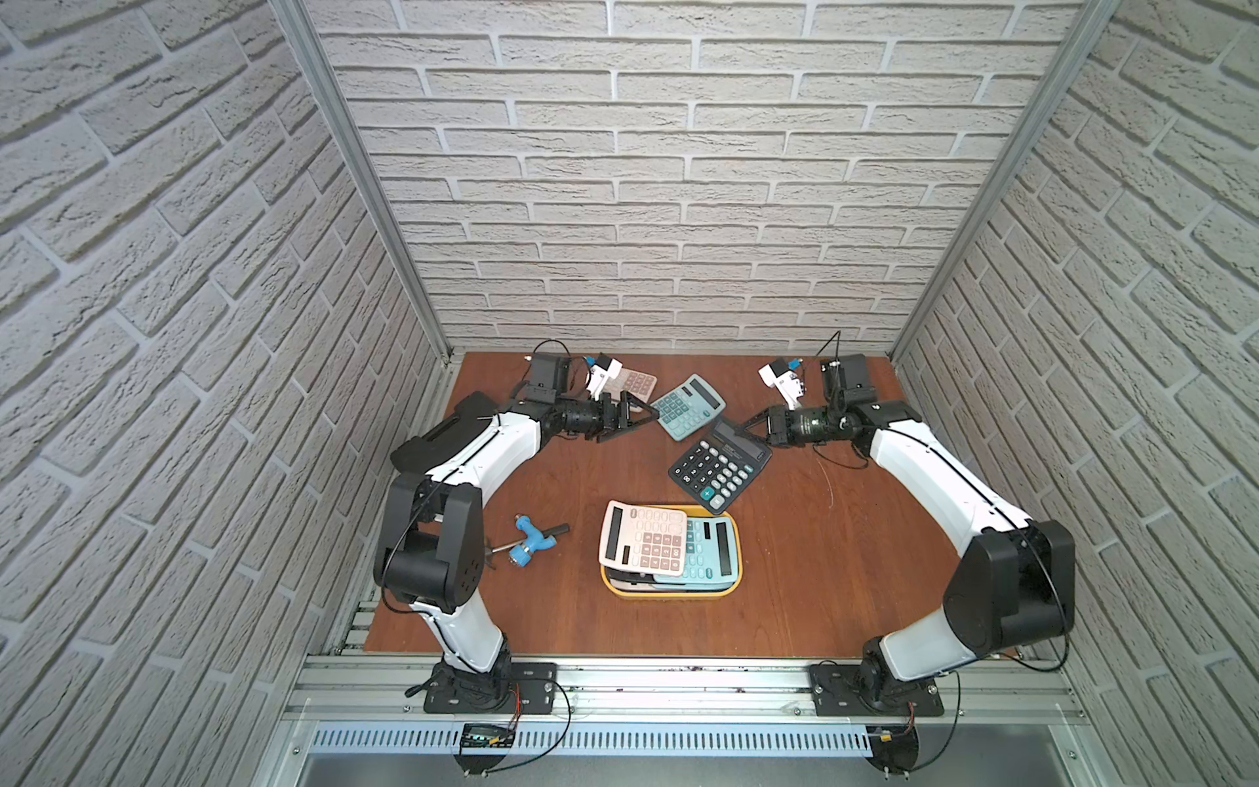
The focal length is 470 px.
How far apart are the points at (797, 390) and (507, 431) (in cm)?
45.4
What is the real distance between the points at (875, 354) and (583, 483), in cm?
83.7
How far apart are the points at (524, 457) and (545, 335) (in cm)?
65.7
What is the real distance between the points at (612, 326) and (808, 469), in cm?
58.2
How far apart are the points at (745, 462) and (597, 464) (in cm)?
35.8
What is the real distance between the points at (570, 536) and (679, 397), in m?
0.397
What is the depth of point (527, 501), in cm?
95.6
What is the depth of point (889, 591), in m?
0.863
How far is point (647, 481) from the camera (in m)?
0.996
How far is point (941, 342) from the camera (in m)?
1.096
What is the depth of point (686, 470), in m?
0.805
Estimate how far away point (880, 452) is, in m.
0.600
